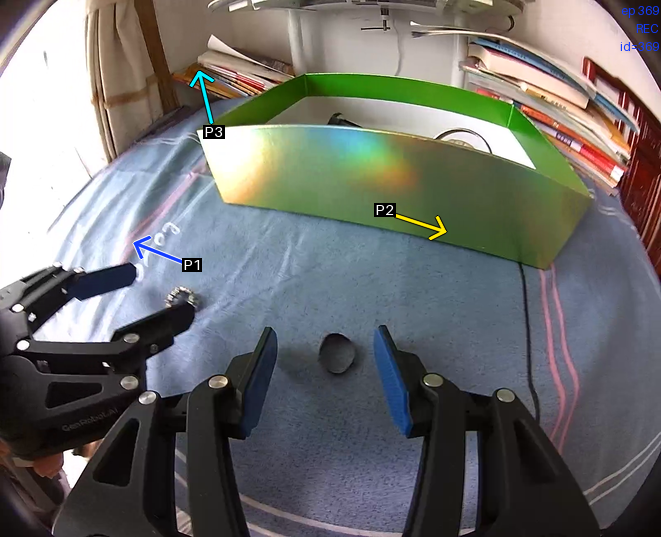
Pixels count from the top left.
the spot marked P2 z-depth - 16 centimetres.
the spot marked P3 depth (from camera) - 42 centimetres.
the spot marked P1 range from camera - 19 centimetres.
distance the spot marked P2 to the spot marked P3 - 66 centimetres.
